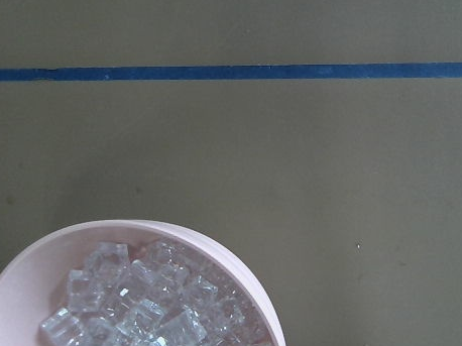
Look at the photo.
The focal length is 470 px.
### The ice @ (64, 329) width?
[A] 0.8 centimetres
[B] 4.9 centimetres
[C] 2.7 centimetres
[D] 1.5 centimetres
C

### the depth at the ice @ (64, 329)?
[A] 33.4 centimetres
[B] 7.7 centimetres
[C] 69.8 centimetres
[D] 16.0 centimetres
A

